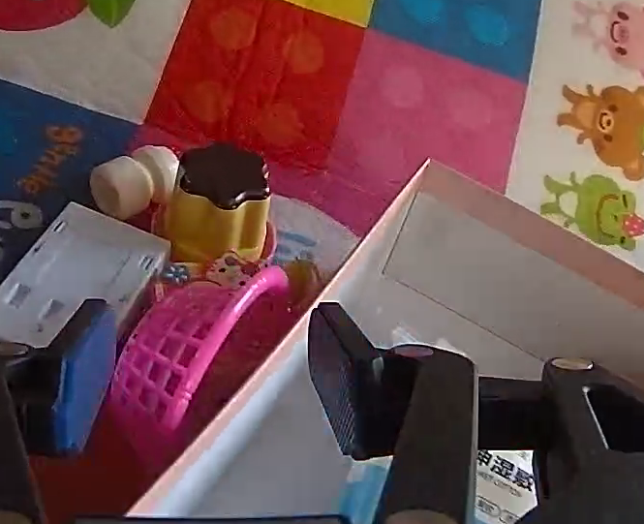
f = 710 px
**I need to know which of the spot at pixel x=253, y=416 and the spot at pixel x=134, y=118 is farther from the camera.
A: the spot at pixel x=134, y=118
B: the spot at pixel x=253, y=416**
A

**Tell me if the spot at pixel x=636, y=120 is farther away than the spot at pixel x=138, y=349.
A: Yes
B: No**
A

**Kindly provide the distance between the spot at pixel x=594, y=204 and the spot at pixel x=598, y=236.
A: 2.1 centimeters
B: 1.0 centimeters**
A

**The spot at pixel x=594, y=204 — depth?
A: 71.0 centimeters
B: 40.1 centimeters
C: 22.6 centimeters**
B

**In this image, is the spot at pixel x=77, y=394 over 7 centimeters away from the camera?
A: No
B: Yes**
B

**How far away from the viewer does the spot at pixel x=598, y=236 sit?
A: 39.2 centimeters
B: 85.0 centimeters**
A

